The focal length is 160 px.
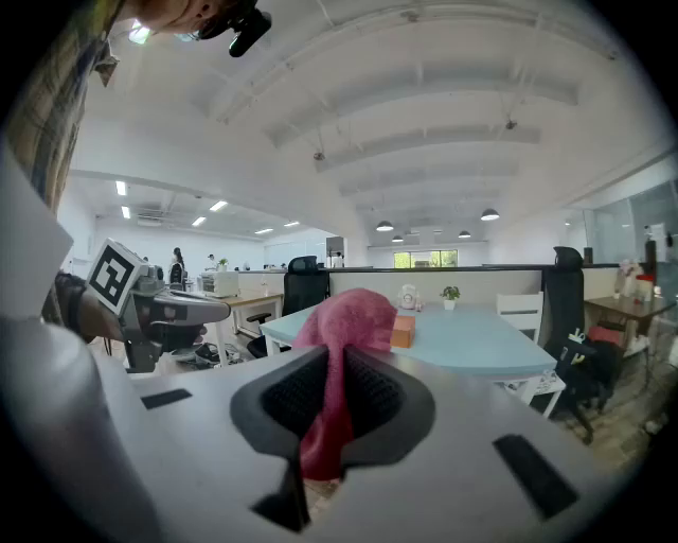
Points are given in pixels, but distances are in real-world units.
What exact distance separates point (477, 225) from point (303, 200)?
6.280m

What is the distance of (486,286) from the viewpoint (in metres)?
0.891

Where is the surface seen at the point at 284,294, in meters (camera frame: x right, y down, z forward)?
(-0.556, 0.275, 1.542)

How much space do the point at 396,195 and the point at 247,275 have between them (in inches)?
194.88

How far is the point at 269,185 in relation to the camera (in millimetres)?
2987

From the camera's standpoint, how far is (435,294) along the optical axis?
1068mm

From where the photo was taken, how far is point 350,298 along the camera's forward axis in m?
0.120

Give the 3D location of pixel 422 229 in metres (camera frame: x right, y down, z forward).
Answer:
(3.366, -1.524, 5.969)

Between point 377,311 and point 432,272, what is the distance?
3.842ft

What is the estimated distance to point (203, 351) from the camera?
4.539 ft

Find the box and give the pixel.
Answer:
(400, 331)

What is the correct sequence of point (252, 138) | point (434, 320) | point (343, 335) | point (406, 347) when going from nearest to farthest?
point (343, 335), point (406, 347), point (434, 320), point (252, 138)

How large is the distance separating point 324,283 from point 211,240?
18.842 feet

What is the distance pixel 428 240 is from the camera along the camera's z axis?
5.869 metres

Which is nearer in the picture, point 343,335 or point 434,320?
point 343,335

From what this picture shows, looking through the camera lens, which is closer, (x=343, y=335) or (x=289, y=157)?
(x=343, y=335)

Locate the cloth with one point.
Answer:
[344,329]

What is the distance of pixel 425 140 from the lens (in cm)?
265.4

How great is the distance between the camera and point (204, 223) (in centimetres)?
460.5
